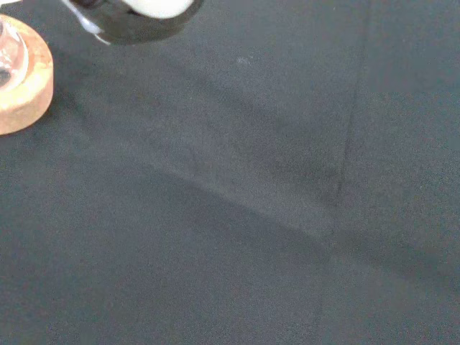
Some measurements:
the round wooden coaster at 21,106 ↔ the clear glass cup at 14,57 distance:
3.2 cm
